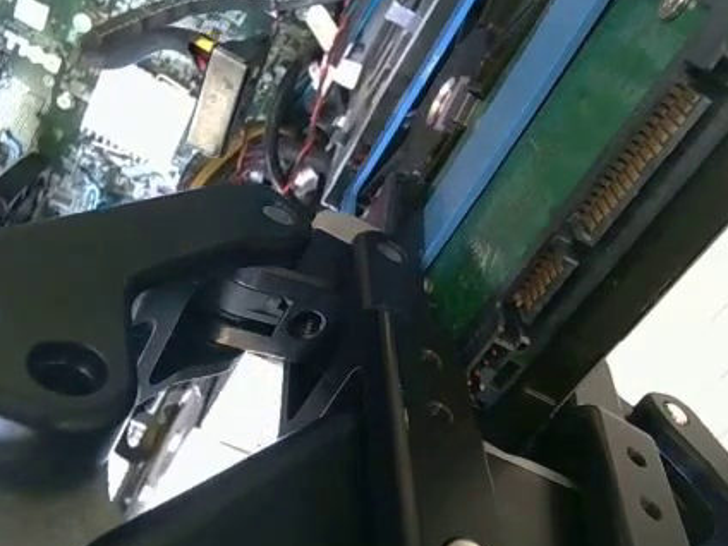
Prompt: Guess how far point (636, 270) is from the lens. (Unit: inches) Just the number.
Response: 3.8

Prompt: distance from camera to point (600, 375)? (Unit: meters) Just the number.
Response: 0.119

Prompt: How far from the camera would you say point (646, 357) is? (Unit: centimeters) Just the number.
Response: 42.7

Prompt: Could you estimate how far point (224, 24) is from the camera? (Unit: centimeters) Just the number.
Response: 31.9

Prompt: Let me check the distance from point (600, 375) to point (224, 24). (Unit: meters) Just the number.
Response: 0.263

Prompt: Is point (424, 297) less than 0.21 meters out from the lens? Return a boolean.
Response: true

